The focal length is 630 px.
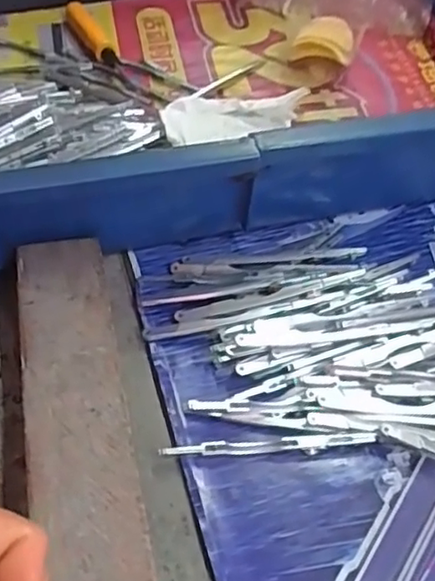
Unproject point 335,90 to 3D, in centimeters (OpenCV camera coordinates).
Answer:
(8.4, -14.2, 47.8)

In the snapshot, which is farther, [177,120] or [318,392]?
[177,120]

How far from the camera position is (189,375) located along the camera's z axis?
333 mm

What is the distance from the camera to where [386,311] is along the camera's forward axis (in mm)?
340

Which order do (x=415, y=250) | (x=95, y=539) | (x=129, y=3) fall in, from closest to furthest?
1. (x=95, y=539)
2. (x=415, y=250)
3. (x=129, y=3)

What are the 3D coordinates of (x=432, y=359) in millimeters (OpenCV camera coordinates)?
(112, 37, 336)

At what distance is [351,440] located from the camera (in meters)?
0.307

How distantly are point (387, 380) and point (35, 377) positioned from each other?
17.4 centimetres

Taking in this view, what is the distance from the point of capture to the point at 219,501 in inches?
11.35

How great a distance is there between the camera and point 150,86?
1.542 feet

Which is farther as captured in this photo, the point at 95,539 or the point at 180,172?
the point at 180,172

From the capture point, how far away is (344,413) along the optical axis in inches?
12.30

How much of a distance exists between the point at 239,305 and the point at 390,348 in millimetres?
81

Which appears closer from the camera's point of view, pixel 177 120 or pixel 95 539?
pixel 95 539

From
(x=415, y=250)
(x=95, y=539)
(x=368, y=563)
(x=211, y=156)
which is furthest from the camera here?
(x=415, y=250)

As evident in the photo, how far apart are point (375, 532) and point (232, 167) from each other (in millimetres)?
187

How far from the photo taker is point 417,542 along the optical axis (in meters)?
0.287

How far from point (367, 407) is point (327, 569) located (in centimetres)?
8.2

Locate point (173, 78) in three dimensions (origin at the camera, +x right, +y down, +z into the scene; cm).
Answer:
(-3.3, -15.3, 47.8)

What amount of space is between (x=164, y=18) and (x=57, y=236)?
0.843 feet

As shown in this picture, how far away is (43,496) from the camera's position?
0.254m

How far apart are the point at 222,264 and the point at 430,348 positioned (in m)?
0.122

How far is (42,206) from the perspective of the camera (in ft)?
1.016
